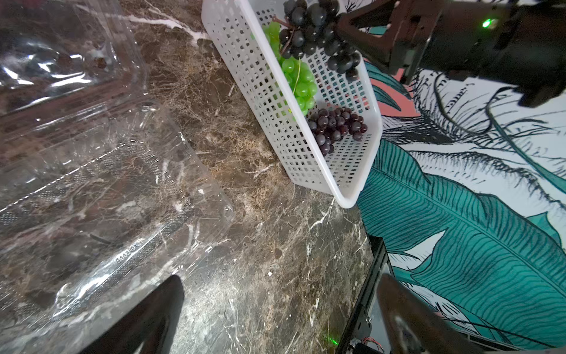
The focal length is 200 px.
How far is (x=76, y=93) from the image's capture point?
0.559 feet

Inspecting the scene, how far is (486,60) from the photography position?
173 millimetres

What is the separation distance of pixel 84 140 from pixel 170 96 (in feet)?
0.30

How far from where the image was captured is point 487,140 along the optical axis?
39.3cm

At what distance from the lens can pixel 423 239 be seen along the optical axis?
1.792 feet

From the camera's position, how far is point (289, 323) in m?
0.32

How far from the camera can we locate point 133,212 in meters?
0.19

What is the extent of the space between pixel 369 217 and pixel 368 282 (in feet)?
0.56

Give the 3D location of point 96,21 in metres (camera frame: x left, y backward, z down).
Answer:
(0.183, -0.185, -0.142)

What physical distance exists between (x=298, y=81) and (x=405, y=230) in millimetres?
490

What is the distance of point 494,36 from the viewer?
0.16 metres

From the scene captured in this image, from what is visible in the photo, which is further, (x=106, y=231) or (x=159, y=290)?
(x=106, y=231)

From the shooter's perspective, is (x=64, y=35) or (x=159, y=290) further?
(x=64, y=35)

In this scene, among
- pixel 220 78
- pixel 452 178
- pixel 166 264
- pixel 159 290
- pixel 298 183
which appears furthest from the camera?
pixel 452 178

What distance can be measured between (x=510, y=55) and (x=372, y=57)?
0.352 ft

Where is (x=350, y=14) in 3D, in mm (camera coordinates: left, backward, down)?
(-76, -223, -173)

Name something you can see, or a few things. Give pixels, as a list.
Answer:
- open clear container (90,199)

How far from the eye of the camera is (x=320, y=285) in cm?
38.6
